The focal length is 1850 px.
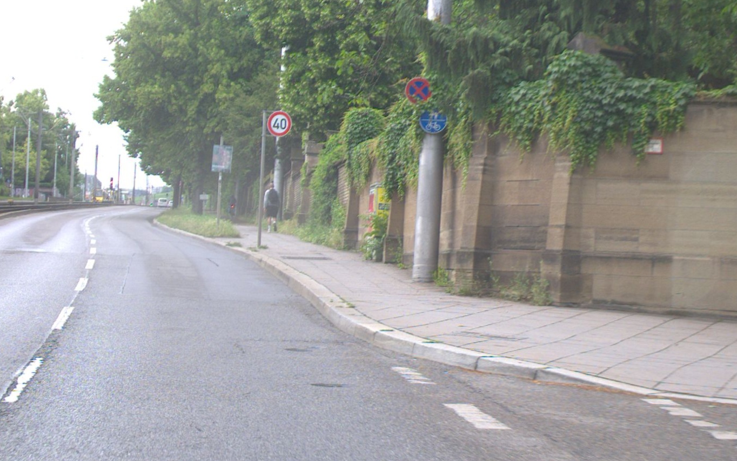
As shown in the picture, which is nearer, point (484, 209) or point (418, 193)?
point (484, 209)

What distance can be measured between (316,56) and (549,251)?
41562 mm

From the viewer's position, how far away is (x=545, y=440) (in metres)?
11.4

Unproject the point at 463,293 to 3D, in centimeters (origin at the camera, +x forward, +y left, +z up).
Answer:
(2547, -130, -85)

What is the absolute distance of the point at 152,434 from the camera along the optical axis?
36.7 feet

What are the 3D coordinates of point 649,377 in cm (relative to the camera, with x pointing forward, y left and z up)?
(1558, -235, -122)

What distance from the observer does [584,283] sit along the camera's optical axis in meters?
23.6

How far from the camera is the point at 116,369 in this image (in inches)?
588

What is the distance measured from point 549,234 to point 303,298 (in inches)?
132

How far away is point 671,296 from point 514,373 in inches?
314

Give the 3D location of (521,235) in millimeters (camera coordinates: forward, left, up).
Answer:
(25194, -2079, -60)

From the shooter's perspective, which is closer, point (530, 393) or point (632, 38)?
point (530, 393)

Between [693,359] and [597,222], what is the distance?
6223 millimetres

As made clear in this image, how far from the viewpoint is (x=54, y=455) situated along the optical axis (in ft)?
33.7

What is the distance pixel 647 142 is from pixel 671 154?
0.35m

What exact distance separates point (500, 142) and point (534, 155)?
61 centimetres

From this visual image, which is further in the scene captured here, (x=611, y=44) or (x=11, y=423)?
(x=611, y=44)

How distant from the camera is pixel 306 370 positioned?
1532cm

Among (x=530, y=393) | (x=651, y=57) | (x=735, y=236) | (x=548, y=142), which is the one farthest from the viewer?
(x=651, y=57)

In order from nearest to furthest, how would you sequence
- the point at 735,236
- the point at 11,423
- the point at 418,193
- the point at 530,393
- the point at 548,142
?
1. the point at 11,423
2. the point at 530,393
3. the point at 735,236
4. the point at 548,142
5. the point at 418,193

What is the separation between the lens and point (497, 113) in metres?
25.1

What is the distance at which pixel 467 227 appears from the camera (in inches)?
1116

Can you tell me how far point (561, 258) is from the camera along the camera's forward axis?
23.8m
